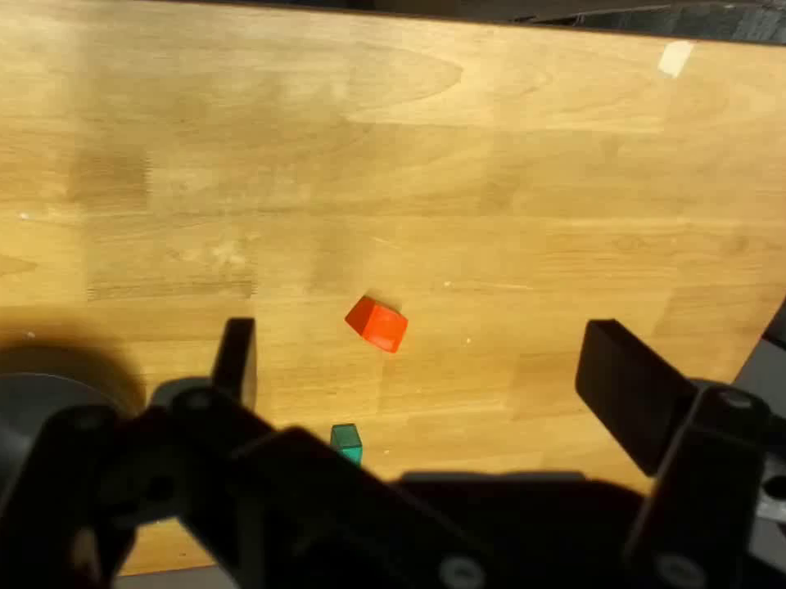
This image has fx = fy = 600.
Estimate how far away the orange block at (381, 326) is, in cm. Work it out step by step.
Physical size ≈ 5.1 cm
Endpoints: (351, 310), (402, 337)
Apparent size = √((402 - 351)² + (337 - 310)²) = 58 px
Distance = focal length · physical size / apparent size = 600 · 5.1 / 58 = 52.8 cm
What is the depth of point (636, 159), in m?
0.506
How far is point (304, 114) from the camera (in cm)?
43.0
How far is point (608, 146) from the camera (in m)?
0.494
